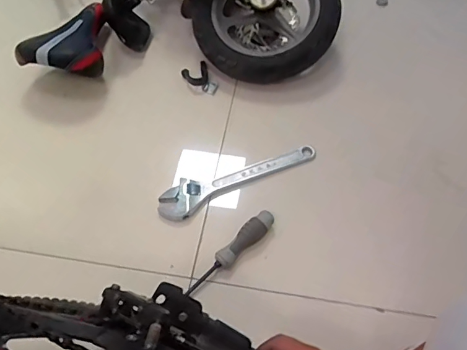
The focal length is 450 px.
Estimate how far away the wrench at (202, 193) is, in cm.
78.6
